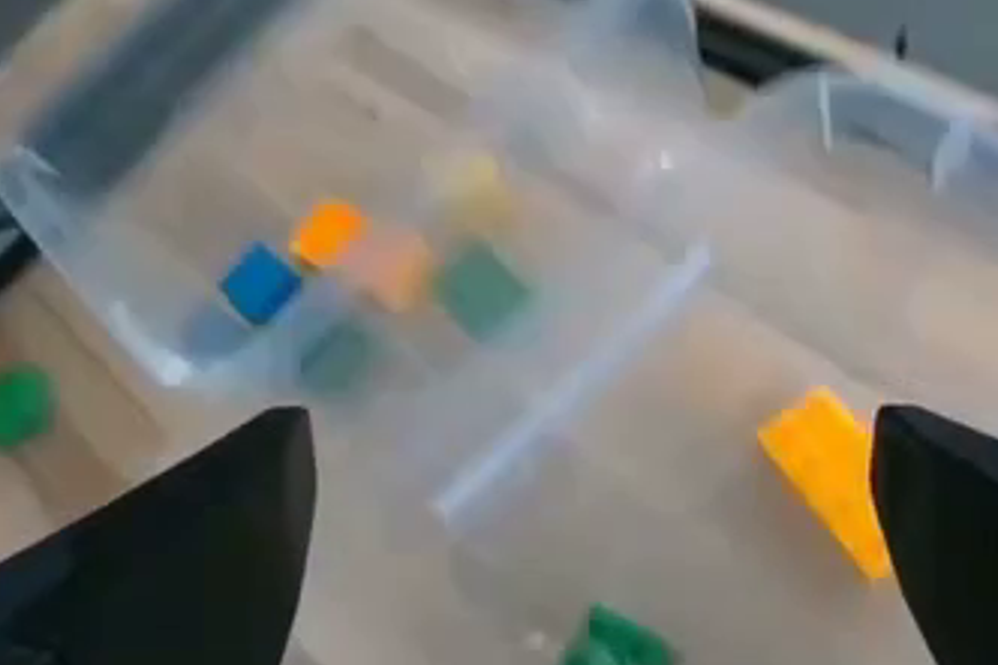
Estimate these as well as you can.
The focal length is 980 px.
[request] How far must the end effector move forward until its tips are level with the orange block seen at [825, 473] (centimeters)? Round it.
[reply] roughly 21 cm
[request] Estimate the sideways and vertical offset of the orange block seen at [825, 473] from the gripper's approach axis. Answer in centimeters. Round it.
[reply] right 10 cm; down 14 cm
